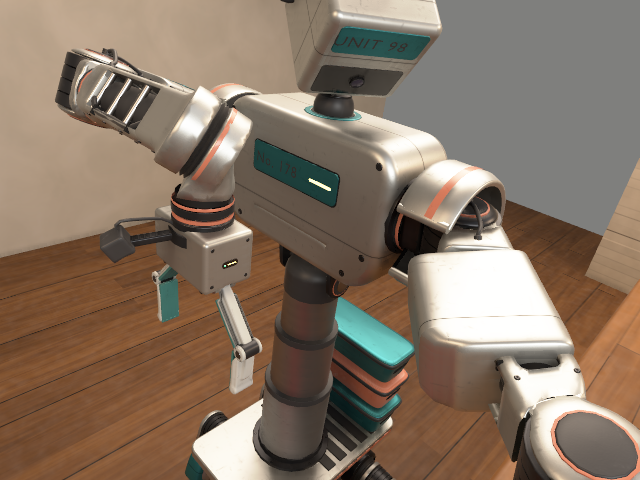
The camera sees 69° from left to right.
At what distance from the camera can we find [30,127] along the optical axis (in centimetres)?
253.4

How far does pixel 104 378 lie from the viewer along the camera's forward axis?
2006 millimetres

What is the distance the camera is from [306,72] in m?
0.682

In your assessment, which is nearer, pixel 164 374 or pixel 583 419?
pixel 583 419

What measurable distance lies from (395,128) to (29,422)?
1.825 m

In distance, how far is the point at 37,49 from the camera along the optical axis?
7.907ft

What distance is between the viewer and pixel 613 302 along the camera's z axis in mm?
3149

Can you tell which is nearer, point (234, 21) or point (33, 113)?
point (33, 113)

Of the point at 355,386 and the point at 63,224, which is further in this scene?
the point at 63,224

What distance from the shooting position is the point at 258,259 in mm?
3053

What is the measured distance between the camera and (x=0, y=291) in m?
2.431

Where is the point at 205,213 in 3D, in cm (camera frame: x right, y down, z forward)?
(-11.0, -2.6, 44.5)

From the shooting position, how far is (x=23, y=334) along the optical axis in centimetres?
217.7

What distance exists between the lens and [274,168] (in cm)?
82.4

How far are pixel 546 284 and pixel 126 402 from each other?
2768 mm

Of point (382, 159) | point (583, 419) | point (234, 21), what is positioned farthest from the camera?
point (234, 21)

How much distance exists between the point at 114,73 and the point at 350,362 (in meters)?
0.913

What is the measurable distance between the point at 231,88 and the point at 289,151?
0.252 metres

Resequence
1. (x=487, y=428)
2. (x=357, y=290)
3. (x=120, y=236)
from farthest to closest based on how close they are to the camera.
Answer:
1. (x=357, y=290)
2. (x=487, y=428)
3. (x=120, y=236)

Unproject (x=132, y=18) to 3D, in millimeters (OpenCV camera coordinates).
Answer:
(-1087, -1284, 2678)

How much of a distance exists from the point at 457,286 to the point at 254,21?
3.236 meters

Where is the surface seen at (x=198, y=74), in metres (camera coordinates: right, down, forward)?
(-0.821, -1.118, 3.120)

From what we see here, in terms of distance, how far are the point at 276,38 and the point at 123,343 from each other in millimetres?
2435
